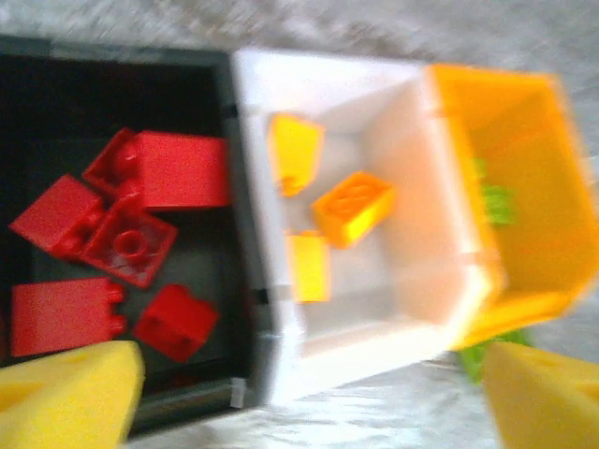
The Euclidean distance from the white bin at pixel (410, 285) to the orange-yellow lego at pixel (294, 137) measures 126 millimetres.
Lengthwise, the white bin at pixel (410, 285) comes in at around 184 millimetres.
